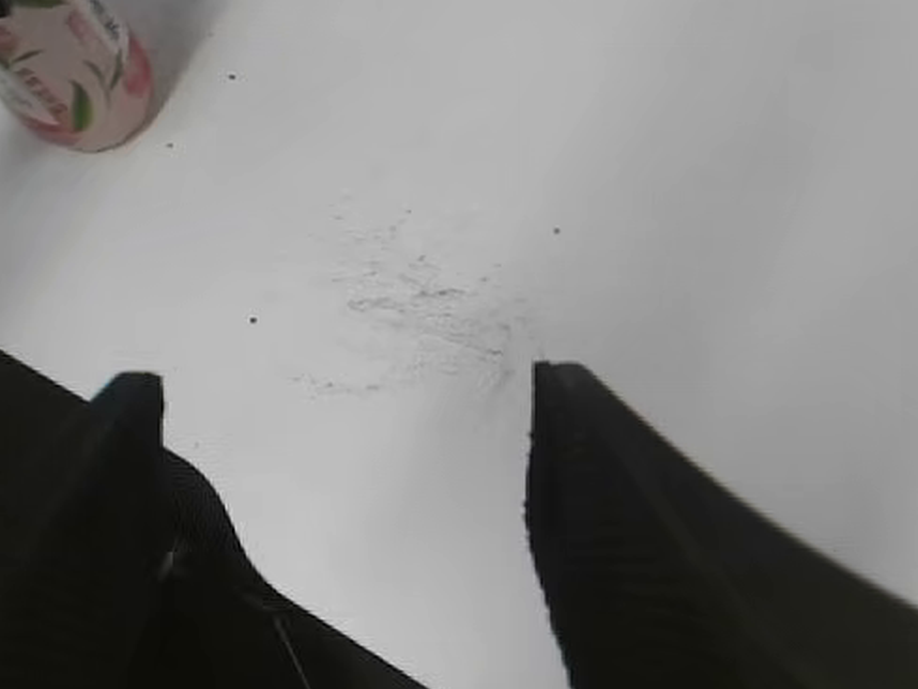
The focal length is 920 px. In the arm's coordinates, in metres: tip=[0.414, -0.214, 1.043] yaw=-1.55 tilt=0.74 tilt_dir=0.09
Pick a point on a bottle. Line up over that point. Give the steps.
Bottle: pixel (62, 45)
Going straight down, the gripper lands at: (375, 512)
Gap right in the image ≈ -0.114 m
Gap up in the image ≈ 0.167 m
Image right, in the arm's axes = (cos(yaw), sin(yaw)) = (cos(-1.55), sin(-1.55)) = (0.021, -1.000)
Image up, in the arm's axes = (-sin(yaw), cos(yaw)) = (1.000, 0.021)
Move = gap right * image right + gap up * image up = -0.114 * (0.021, -1.000) + 0.167 * (1.000, 0.021) = (0.165, 0.118) m
New position = tip + move = (0.414, -0.214) + (0.165, 0.118) = (0.579, -0.096) m
Length of the move = sqrt(0.165^2 + 0.118^2) = 0.203 m
Lined up before moving (within 0.02 m)? 0.203 >= 0.02, so no
